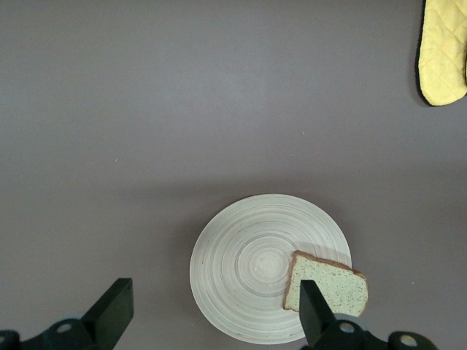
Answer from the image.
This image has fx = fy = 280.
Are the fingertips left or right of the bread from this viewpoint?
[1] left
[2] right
1

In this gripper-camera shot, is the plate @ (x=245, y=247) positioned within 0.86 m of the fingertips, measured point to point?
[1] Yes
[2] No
1

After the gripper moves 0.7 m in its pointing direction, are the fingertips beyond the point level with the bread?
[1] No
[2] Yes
2

